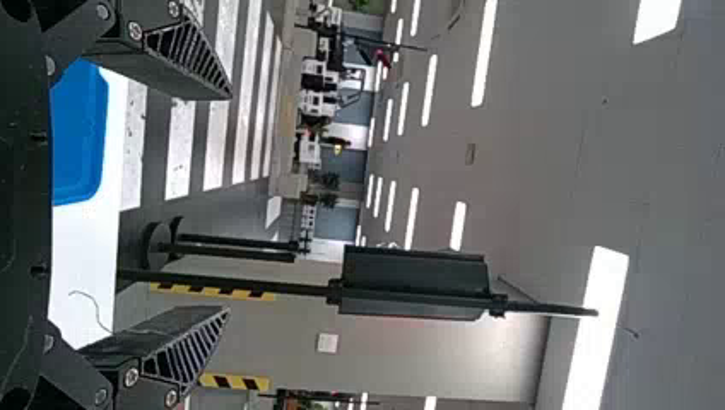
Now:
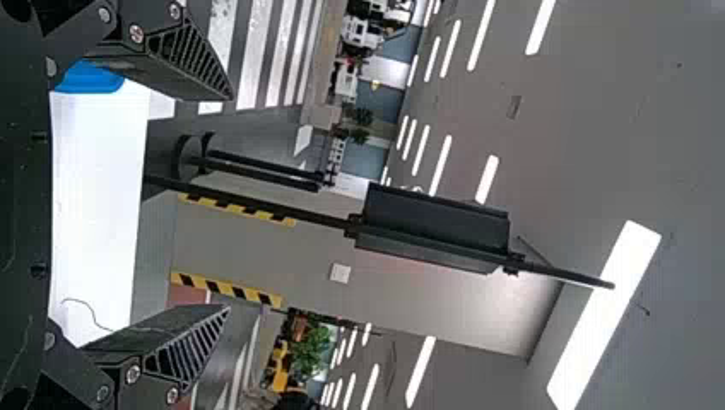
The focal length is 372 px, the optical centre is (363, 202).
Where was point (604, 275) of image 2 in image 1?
[586, 304]
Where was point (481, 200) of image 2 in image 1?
[456, 247]
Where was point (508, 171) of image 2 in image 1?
[476, 214]
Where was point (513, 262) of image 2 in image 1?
[497, 304]
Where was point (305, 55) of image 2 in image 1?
[266, 130]
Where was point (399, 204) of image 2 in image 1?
[377, 262]
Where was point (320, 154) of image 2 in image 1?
[292, 223]
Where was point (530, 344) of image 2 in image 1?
[532, 387]
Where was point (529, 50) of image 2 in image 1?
[474, 102]
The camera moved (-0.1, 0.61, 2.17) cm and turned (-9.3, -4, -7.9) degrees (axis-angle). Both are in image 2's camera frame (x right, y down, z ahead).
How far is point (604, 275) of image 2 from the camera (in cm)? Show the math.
In image 1: (586, 304)
Lens distortion: small
With the camera's turn undone = (586, 304) rotated by (9.3, 4, 7.9) degrees = (601, 276)
Parallax in x = 601 - 604 = -3 px, too small to triangulate
Estimated depth ≈ 216.6 cm
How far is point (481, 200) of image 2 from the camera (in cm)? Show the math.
In image 1: (456, 247)
Lens distortion: small
With the camera's turn undone = (456, 247) rotated by (9.3, 4, 7.9) degrees = (480, 201)
Parallax in x = 480 - 481 = -1 px, too small to triangulate
Estimated depth ≈ 432.8 cm
